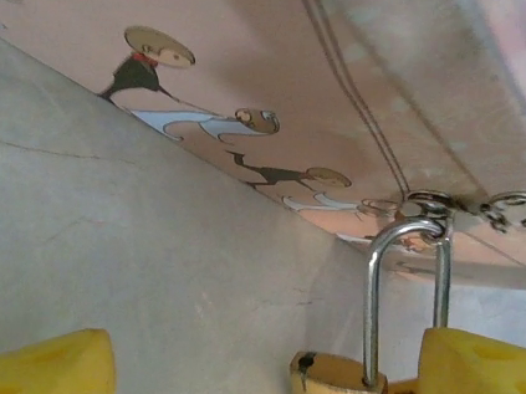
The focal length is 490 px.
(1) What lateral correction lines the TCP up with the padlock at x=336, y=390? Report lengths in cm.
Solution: right: 2.2 centimeters
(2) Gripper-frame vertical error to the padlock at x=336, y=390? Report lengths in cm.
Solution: down: 5.1 centimeters
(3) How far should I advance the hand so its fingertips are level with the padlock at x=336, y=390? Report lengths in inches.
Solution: 1.4 inches
